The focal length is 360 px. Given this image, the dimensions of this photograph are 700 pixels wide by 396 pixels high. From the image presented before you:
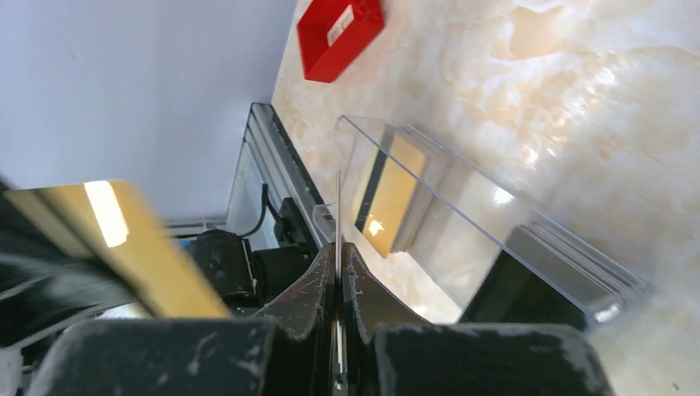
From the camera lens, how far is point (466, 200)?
0.797ft

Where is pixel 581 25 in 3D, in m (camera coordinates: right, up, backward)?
(0.117, 0.089, -0.179)

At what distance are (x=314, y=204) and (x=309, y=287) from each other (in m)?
0.352

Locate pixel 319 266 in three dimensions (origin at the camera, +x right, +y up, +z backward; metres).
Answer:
(-0.010, -0.021, -0.114)

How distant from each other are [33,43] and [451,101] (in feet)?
1.623

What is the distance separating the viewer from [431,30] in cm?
26.3

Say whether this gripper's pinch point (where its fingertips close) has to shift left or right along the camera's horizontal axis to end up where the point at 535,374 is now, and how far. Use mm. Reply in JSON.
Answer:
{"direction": "right", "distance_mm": 20}

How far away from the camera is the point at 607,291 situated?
148 mm

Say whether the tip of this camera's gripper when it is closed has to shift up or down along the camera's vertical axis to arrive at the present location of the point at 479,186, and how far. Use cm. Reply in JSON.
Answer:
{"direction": "up", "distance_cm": 3.0}

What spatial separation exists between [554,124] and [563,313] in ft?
0.325

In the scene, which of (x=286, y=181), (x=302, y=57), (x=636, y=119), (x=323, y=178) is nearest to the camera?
(x=636, y=119)

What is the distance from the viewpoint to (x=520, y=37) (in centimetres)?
20.6

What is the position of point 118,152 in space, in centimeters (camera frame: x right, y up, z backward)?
(-36.7, 7.6, -56.0)

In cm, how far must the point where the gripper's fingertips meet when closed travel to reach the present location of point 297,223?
30.5

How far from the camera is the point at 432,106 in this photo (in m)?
0.267

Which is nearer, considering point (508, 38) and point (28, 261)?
point (28, 261)

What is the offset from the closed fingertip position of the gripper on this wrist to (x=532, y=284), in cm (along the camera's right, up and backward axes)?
(9.2, -2.0, -2.2)

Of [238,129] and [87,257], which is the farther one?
[238,129]

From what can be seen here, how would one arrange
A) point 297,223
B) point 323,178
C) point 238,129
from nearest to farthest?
point 323,178, point 297,223, point 238,129

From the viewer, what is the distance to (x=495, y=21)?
0.219 m

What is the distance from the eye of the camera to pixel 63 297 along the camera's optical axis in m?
0.149

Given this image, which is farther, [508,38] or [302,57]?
[302,57]

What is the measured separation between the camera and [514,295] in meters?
0.180

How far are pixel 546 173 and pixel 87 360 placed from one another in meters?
0.214

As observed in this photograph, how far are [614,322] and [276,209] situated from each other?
43.2 cm

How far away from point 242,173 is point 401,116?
1.393 ft

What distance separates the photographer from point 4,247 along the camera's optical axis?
5.25 inches
